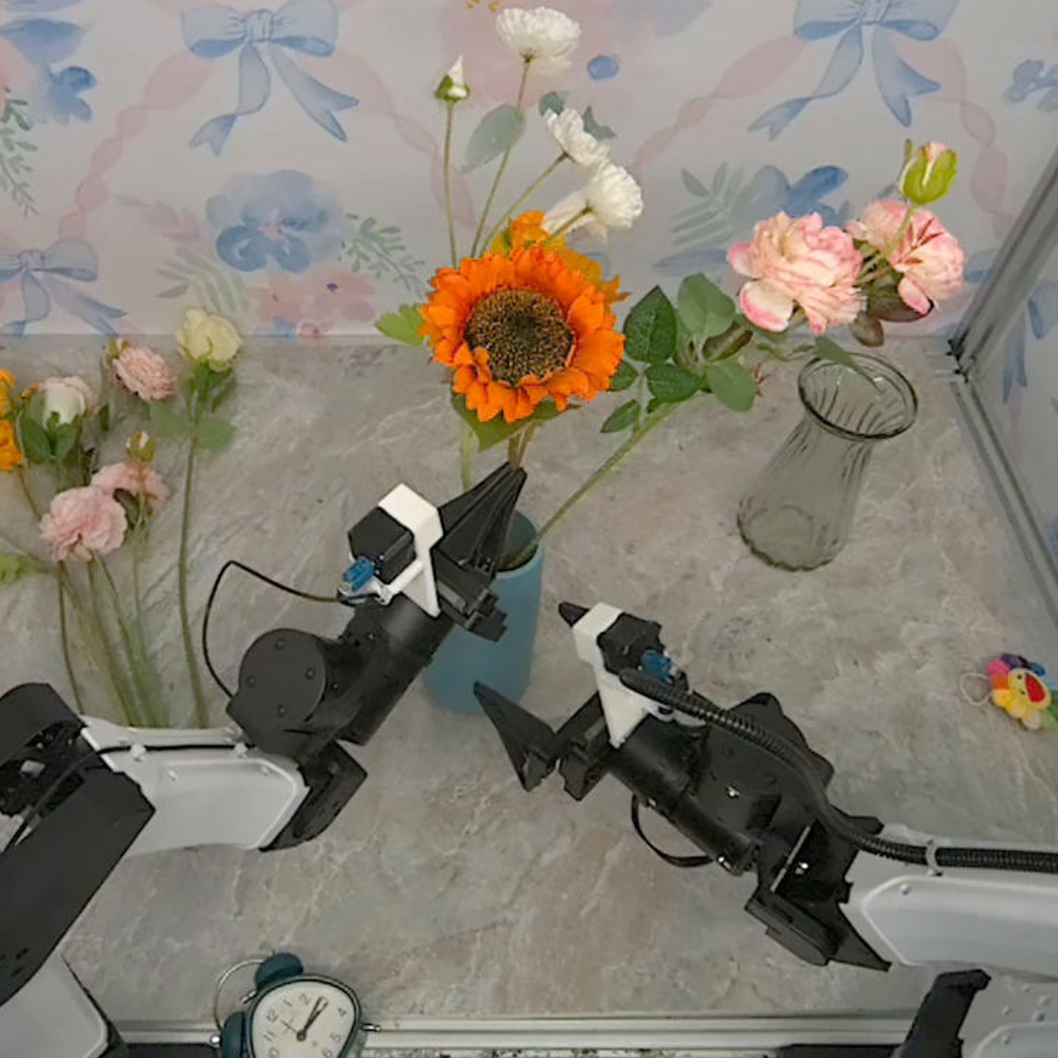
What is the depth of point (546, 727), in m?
0.70
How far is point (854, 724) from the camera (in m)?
0.94
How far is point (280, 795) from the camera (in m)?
0.64
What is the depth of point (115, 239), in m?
1.16
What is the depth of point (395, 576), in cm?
61.4
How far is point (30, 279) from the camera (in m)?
1.21
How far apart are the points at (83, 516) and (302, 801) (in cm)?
42.6
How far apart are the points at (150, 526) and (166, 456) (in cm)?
9.5
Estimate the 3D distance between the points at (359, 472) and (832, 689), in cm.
50.1
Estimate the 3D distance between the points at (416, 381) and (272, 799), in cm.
64.3
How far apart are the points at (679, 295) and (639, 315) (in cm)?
2.8
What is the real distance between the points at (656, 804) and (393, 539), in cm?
27.1
